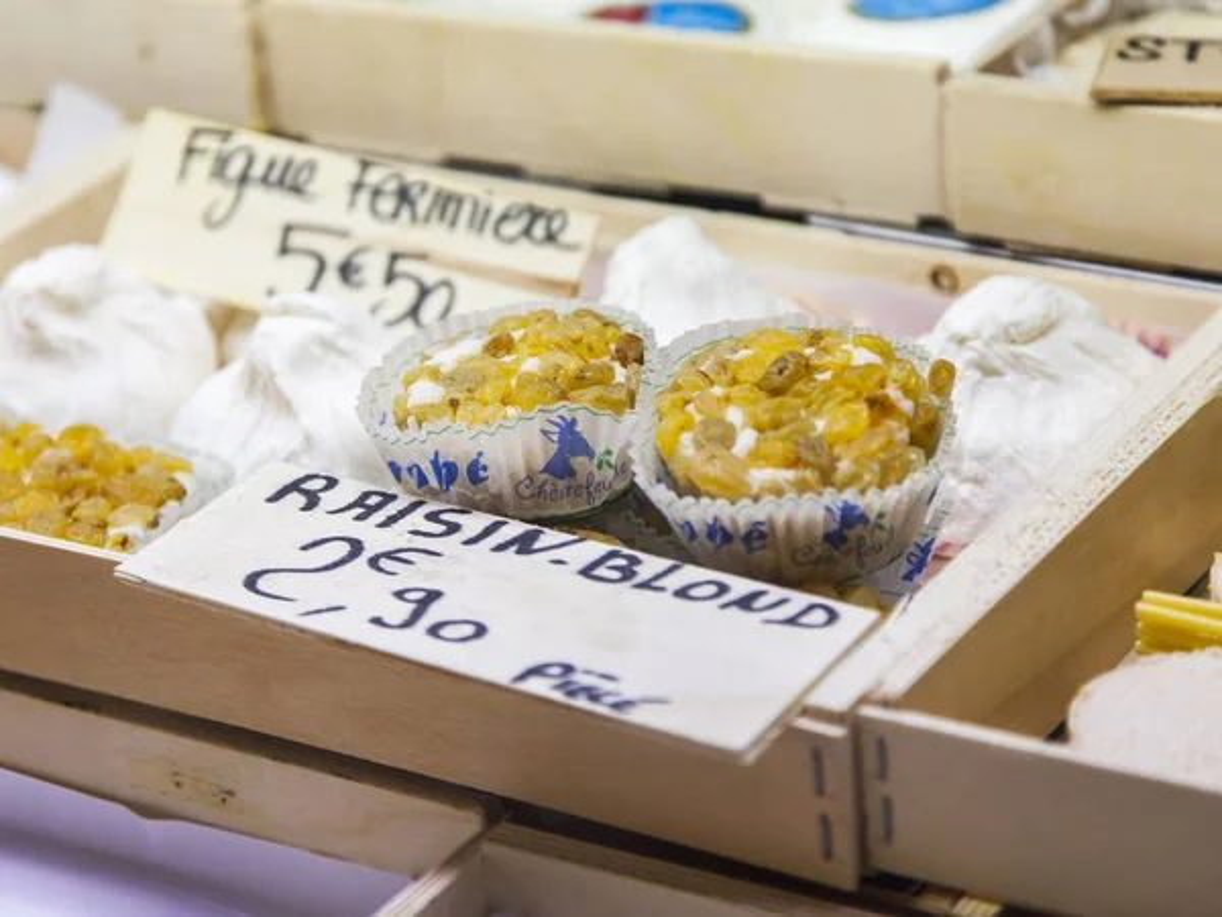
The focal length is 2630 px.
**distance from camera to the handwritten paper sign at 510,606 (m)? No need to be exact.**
I'd estimate 0.49 meters.

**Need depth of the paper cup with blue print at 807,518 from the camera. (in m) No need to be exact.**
Estimated at 0.51 meters.

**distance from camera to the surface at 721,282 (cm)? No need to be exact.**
Close to 68 centimeters.

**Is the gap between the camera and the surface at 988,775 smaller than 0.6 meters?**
Yes.

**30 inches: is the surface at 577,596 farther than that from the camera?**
No.

